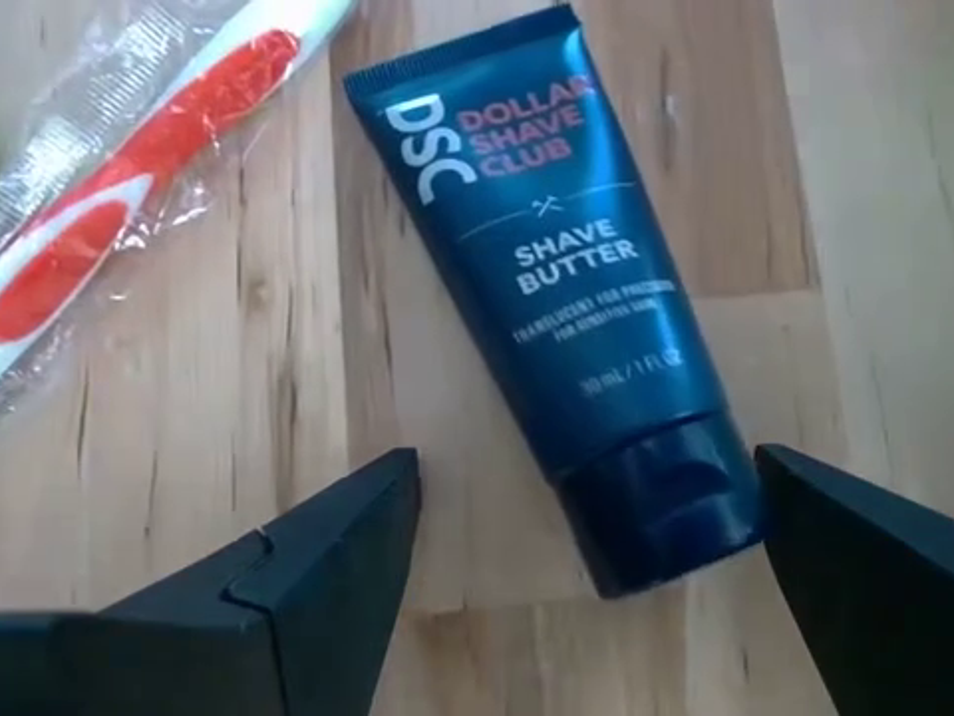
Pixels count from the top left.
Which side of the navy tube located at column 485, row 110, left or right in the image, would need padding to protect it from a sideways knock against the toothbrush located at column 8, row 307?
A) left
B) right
A)
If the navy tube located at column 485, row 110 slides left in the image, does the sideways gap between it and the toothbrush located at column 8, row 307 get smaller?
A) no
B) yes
B)
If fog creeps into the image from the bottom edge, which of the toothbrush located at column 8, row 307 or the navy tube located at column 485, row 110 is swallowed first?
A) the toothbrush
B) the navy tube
A)
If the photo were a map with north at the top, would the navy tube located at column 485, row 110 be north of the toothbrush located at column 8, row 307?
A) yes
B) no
A)
